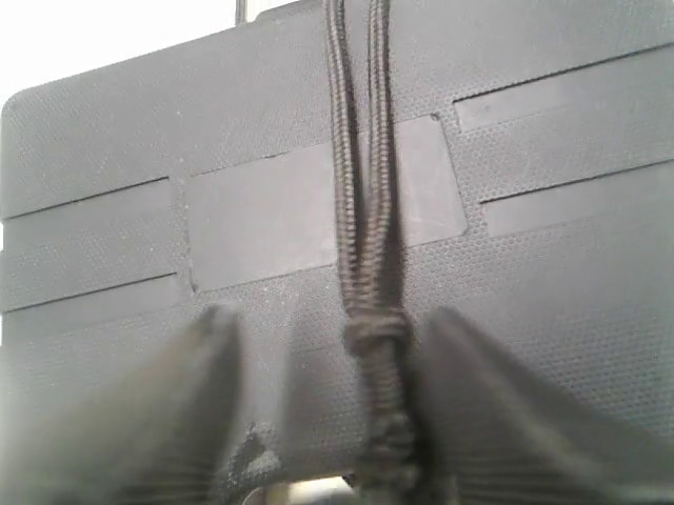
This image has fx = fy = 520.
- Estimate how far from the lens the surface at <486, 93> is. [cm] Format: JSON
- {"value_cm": 16}
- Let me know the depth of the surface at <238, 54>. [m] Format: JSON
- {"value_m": 0.19}
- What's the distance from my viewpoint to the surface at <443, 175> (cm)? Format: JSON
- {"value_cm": 16}
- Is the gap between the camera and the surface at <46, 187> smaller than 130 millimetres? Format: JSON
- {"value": false}
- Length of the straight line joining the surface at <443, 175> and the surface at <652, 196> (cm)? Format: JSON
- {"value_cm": 6}
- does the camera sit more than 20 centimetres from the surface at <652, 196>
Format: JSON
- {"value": false}
